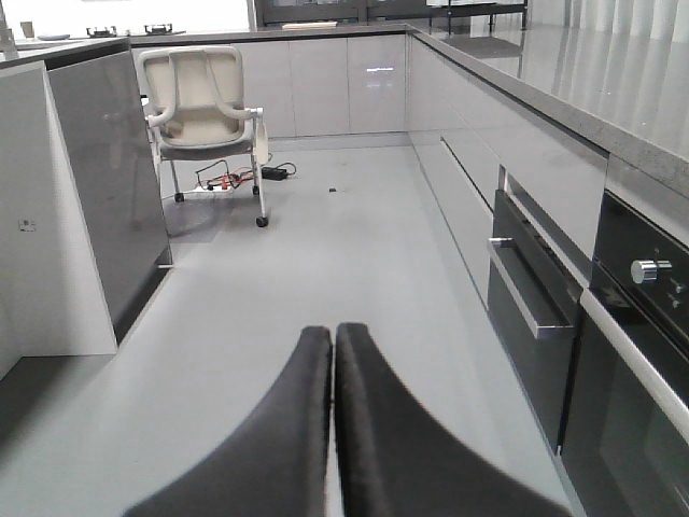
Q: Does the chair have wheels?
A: Yes, it does.
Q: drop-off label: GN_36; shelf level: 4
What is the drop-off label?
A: The drop-off label is GN_36.
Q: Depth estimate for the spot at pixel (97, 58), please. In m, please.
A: 1.70
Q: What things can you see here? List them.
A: Chair, counters, cabinets, oven, cables, floor
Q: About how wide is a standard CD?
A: A standard CD is about 12 centimetres across.
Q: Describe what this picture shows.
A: A kitchen-like room with a pale floor, grey and white cabinets, a long countertop on the right, and a light-coloured chair on wheels near the back left.
